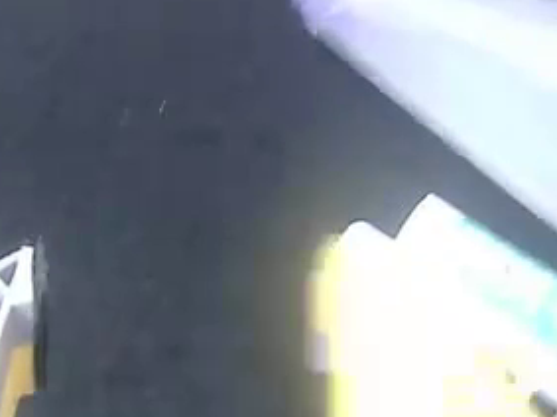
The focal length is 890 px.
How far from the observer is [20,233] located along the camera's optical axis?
288 millimetres

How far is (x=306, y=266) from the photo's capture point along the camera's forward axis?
29.6 centimetres

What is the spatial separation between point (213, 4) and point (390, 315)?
25.1 centimetres

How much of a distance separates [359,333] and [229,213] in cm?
18.9

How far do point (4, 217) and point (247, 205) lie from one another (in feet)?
0.267

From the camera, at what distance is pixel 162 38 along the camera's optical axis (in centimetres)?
33.7

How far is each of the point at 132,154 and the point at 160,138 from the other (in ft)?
0.039

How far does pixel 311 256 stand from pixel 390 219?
30 mm

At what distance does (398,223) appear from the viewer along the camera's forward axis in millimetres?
308

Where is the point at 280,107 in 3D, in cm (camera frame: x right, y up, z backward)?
(0.1, 3.7, -32.7)

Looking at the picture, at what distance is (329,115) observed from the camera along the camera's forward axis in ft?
1.076

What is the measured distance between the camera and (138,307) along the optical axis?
0.281m

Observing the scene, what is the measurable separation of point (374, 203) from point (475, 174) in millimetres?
38

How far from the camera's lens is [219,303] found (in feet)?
0.936

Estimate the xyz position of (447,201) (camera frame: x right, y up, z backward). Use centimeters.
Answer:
(5.6, 0.3, -31.4)

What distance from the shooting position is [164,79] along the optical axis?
327 millimetres

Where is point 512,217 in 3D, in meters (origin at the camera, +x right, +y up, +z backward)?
(0.076, -0.002, -0.314)

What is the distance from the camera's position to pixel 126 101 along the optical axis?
0.320 metres
